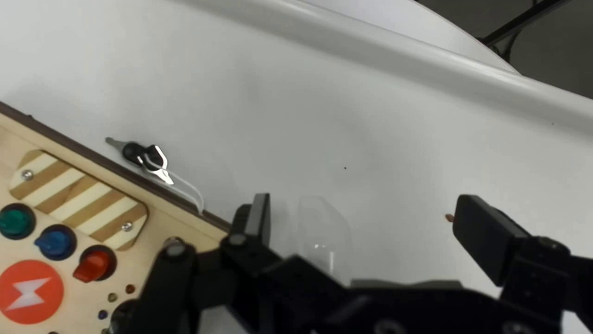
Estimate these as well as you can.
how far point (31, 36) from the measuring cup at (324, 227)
24.9 centimeters
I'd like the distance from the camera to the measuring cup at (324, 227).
25.4 centimeters
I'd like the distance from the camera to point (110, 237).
20.9 centimeters
